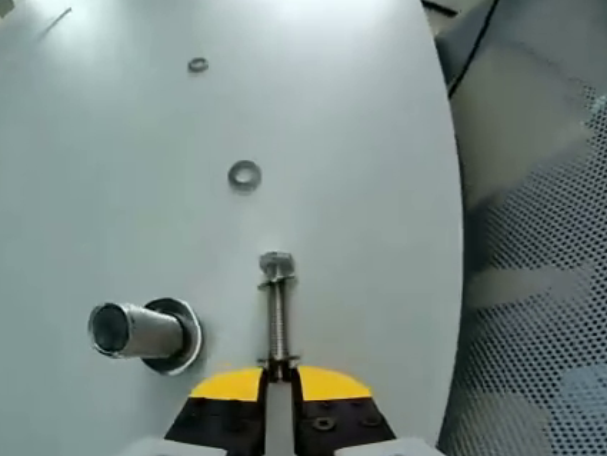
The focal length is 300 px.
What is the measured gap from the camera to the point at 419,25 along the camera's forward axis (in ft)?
0.872

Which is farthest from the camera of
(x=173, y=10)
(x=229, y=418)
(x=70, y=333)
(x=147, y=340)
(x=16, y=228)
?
(x=173, y=10)

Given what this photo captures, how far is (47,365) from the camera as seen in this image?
12.4 centimetres

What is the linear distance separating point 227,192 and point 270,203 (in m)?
0.027

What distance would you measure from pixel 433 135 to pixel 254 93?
13.4cm

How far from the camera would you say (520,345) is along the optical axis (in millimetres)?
127

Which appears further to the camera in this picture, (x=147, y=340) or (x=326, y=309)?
(x=326, y=309)

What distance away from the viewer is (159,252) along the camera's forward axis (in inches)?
6.20

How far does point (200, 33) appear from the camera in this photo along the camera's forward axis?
23.8cm

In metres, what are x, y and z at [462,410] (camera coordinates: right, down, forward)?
(0.099, 0.109, 0.140)

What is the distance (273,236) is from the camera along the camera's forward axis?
0.165 m

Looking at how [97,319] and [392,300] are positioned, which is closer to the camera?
[97,319]

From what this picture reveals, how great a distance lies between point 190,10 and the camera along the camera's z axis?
260mm

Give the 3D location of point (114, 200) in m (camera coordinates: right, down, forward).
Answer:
(-0.121, -0.018, 0.168)

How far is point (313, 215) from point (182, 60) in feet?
0.607

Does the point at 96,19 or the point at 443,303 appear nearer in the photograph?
the point at 443,303

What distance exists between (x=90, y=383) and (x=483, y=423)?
8.97 inches

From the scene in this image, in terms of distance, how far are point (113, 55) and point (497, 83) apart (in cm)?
36.3

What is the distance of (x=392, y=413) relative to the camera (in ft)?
0.434

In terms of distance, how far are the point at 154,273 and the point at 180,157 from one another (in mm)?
77

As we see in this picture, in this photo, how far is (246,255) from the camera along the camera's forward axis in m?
0.160

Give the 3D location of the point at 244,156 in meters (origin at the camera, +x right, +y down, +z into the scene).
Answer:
(-0.036, -0.045, 0.183)

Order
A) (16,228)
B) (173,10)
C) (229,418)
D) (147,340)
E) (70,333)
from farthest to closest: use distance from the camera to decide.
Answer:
(173,10) > (16,228) > (70,333) > (147,340) > (229,418)
